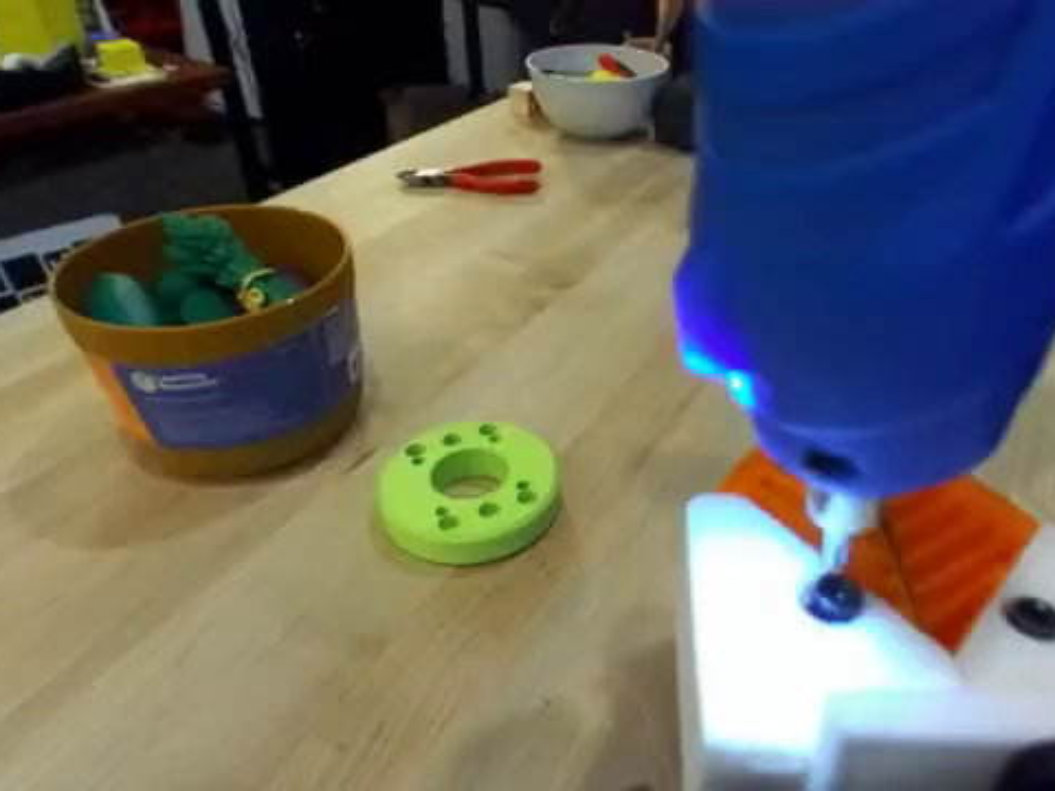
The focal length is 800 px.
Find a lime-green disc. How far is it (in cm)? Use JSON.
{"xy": [473, 488], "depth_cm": 41.1}
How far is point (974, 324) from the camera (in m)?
0.078
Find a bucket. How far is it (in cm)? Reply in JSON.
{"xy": [227, 354], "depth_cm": 36.3}
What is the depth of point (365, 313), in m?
0.558
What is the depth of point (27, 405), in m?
0.462
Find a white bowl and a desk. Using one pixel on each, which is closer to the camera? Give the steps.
White bowl: at (594, 86), depth ≈ 80.1 cm
Desk: at (284, 594), depth ≈ 35.7 cm
Compare the depths: 35.7 < 80.1
Closer: desk
